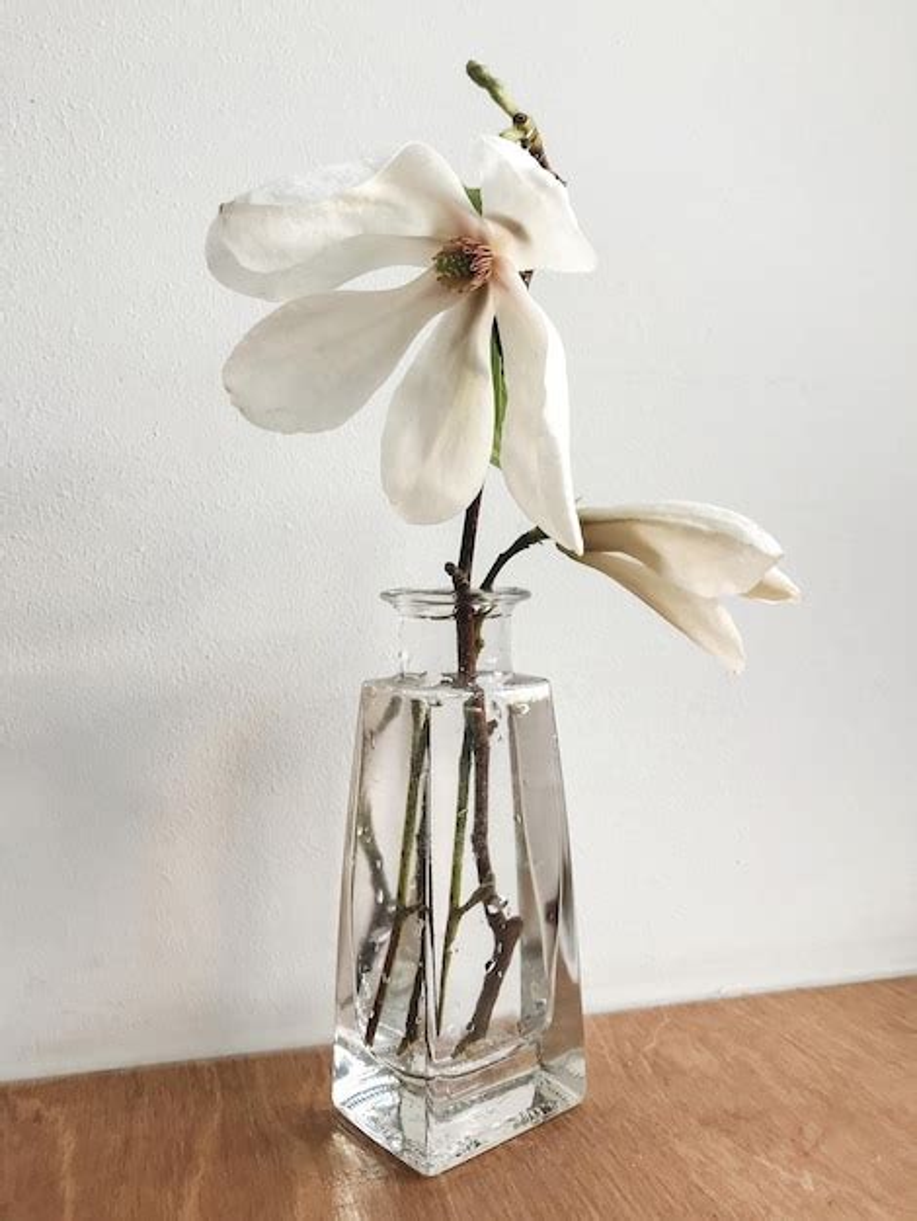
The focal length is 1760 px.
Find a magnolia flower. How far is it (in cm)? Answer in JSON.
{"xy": [383, 324], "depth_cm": 48.1}
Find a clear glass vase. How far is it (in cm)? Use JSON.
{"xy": [457, 894], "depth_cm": 50.0}
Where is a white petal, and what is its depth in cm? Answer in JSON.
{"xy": [535, 416], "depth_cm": 45.5}
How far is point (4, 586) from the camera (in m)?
0.548
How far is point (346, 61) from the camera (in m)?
0.576
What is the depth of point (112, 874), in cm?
56.3
